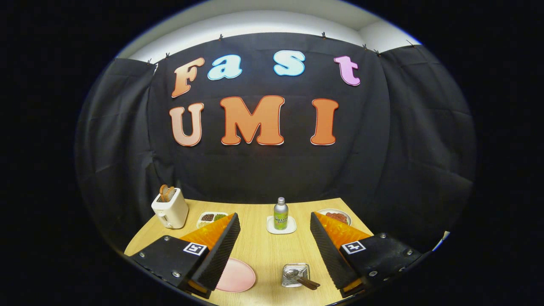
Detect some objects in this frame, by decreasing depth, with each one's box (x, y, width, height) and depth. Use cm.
orange letter: [220, 96, 65, 49]; 69.0 cm
orange letter: [169, 103, 35, 44]; 68.6 cm
orange letter: [310, 99, 29, 46]; 67.4 cm
blue letter: [208, 55, 34, 25]; 58.9 cm
orange letter: [172, 57, 32, 41]; 58.8 cm
blue letter: [273, 50, 32, 26]; 58.3 cm
pink letter: [334, 56, 26, 30]; 57.3 cm
bowl of red food: [317, 209, 34, 17]; 57.2 cm
white divided tray: [266, 216, 31, 18]; 56.3 cm
green bottle: [274, 197, 15, 33]; 49.7 cm
white toaster: [151, 188, 38, 41]; 44.3 cm

